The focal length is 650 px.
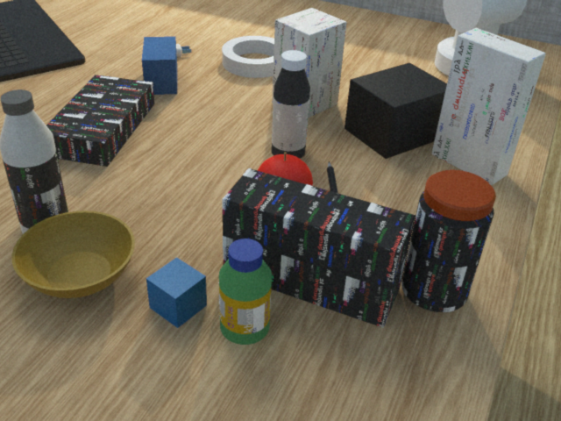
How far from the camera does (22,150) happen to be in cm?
64.0

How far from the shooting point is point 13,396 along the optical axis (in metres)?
0.550

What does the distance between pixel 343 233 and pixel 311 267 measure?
5.7 centimetres

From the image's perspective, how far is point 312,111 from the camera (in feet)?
3.098

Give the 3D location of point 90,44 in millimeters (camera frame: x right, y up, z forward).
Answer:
(-330, 289, 1118)

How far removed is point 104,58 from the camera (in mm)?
1076

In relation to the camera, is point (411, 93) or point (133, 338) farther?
point (411, 93)

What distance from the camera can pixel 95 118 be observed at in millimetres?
849

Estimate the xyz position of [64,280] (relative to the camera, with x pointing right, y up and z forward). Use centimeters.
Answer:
(-22.1, -7.1, 65.7)

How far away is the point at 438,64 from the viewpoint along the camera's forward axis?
107.6 centimetres

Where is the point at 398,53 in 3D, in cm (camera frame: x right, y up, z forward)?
(20.4, 27.0, 113.1)

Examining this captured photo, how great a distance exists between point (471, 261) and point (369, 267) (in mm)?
97

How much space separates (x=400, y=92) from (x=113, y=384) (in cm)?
51.6

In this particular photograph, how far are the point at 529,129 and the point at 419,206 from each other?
16.67 inches

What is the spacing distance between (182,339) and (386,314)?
0.194m

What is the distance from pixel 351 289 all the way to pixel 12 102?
37.5 cm

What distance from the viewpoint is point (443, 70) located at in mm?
1067

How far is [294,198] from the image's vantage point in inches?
24.65

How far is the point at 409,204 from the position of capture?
79.0 cm
